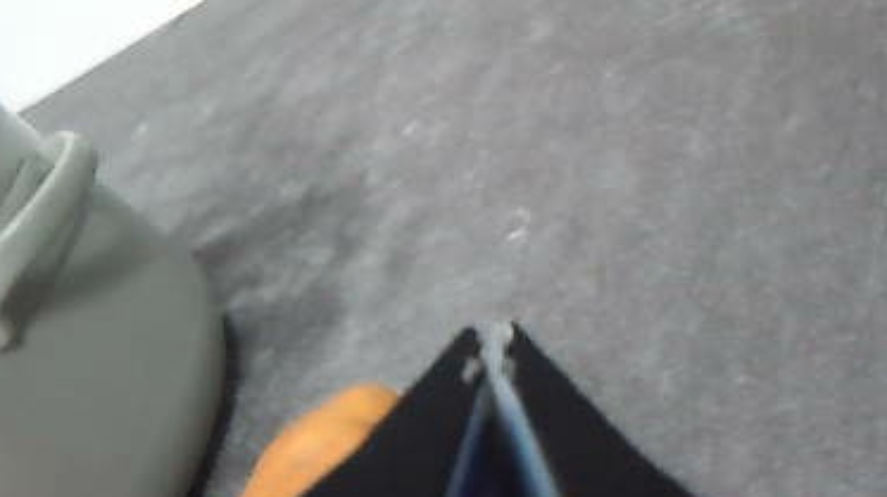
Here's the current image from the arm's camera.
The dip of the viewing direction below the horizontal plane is 30°.
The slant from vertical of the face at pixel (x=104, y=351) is 2°.
